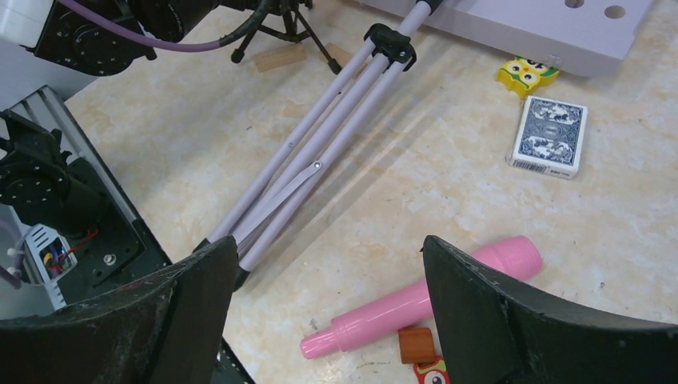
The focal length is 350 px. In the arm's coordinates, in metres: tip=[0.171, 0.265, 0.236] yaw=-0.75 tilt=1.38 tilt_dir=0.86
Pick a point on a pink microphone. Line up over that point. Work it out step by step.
Pink microphone: pixel (396, 311)
Going straight down, the gripper lands at: (367, 318)
Error right in the image ≈ 0.028 m
Error up in the image ≈ 0.005 m
Image right, in the arm's axes = (cos(yaw), sin(yaw)) = (cos(-0.75), sin(-0.75)) = (0.732, -0.682)
Image up, in the arm's axes = (-sin(yaw), cos(yaw)) = (0.682, 0.732)
Move = error right × image right + error up × image up = 0.028 × (0.732, -0.682) + 0.005 × (0.682, 0.732) = (0.024, -0.015) m
Target = tip + move = (0.171, 0.265) + (0.024, -0.015) = (0.195, 0.250) m
Length of the move = √(0.024² + (-0.015)²) = 0.028 m
Lined up to begin with (within 0.02 m)? 0.028 ≥ 0.02, so no
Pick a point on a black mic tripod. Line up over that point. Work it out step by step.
Black mic tripod: pixel (290, 18)
Going straight down, the gripper lands at: (367, 318)
Error right in the image ≈ -0.089 m
Error up in the image ≈ 0.392 m
Image right, in the arm's axes = (cos(yaw), sin(yaw)) = (cos(-0.75), sin(-0.75)) = (0.732, -0.682)
Image up, in the arm's axes = (-sin(yaw), cos(yaw)) = (0.682, 0.732)
Move = error right × image right + error up × image up = -0.089 × (0.732, -0.682) + 0.392 × (0.682, 0.732) = (0.202, 0.348) m
Target = tip + move = (0.171, 0.265) + (0.202, 0.348) = (0.373, 0.613) m
Length of the move = √(0.202² + 0.348²) = 0.402 m
Lined up to begin with (within 0.02 m)? 0.402 ≥ 0.02, so no
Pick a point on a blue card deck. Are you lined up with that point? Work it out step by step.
Blue card deck: pixel (549, 138)
Going straight down, the gripper lands at: (367, 318)
Error right in the image ≈ 0.209 m
Error up in the image ≈ 0.185 m
Image right, in the arm's axes = (cos(yaw), sin(yaw)) = (cos(-0.75), sin(-0.75)) = (0.732, -0.682)
Image up, in the arm's axes = (-sin(yaw), cos(yaw)) = (0.682, 0.732)
Move = error right × image right + error up × image up = 0.209 × (0.732, -0.682) + 0.185 × (0.682, 0.732) = (0.279, -0.007) m
Target = tip + move = (0.171, 0.265) + (0.279, -0.007) = (0.450, 0.258) m
Length of the move = √(0.279² + (-0.007)²) = 0.279 m
Lined up (within 0.02 m)? 0.279 ≥ 0.02, so no
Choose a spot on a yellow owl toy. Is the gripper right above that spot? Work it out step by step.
Yellow owl toy: pixel (526, 75)
Going straight down, the gripper lands at: (367, 318)
Error right in the image ≈ 0.206 m
Error up in the image ≈ 0.278 m
Image right, in the arm's axes = (cos(yaw), sin(yaw)) = (cos(-0.75), sin(-0.75)) = (0.732, -0.682)
Image up, in the arm's axes = (-sin(yaw), cos(yaw)) = (0.682, 0.732)
Move = error right × image right + error up × image up = 0.206 × (0.732, -0.682) + 0.278 × (0.682, 0.732) = (0.340, 0.063) m
Target = tip + move = (0.171, 0.265) + (0.340, 0.063) = (0.511, 0.328) m
Length of the move = √(0.340² + 0.063²) = 0.346 m
Lined up (within 0.02 m)? 0.346 ≥ 0.02, so no
